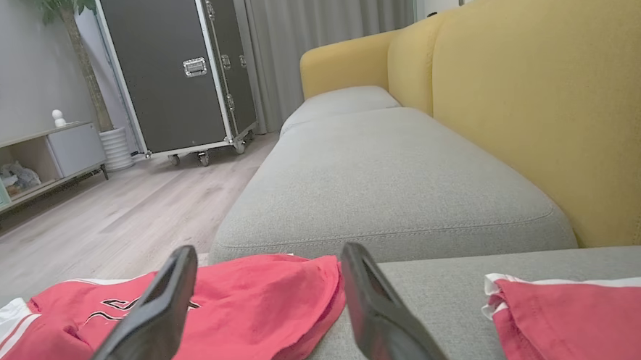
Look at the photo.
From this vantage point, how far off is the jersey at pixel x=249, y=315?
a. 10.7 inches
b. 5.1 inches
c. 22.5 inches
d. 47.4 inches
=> a. 10.7 inches
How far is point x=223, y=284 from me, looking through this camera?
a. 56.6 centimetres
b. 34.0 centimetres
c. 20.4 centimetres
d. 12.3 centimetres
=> b. 34.0 centimetres
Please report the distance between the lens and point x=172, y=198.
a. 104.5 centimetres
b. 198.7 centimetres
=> b. 198.7 centimetres
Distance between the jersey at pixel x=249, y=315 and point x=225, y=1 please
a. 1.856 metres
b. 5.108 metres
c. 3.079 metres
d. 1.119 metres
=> c. 3.079 metres
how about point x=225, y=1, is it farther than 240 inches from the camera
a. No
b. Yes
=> a. No
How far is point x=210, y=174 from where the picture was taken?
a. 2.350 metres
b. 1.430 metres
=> a. 2.350 metres
